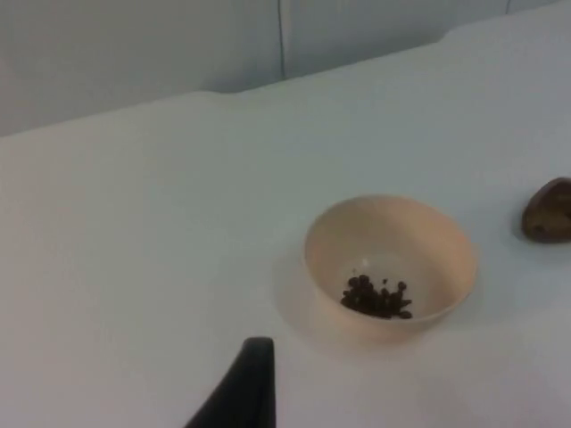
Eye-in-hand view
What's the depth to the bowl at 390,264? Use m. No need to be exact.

That's 0.55 meters.

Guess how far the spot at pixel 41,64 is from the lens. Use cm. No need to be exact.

Estimated at 66 centimeters.

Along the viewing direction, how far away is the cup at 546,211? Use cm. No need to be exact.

Looks like 57 centimeters.

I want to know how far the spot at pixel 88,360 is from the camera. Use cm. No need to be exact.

It's 48 centimeters away.

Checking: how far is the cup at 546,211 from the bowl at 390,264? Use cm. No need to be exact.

Close to 17 centimeters.

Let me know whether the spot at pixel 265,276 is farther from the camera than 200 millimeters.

Yes

